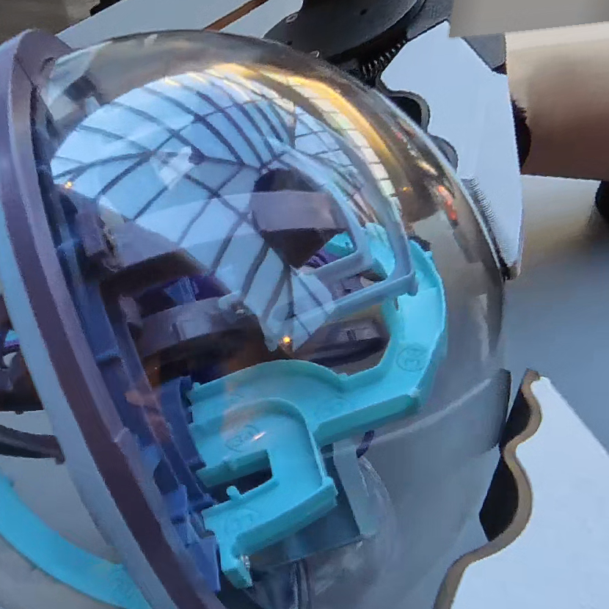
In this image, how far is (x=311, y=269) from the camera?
4.20 inches

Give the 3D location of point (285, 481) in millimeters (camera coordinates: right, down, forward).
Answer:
(-3, 30, 94)

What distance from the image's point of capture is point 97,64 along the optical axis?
117 millimetres

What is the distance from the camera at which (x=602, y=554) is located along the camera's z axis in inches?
3.26

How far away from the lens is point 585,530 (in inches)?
3.40

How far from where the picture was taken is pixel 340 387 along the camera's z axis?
102mm

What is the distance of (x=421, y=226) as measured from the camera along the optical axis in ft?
0.400

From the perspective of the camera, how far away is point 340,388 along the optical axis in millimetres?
102

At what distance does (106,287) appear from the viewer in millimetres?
91

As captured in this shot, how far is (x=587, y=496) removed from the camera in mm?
94
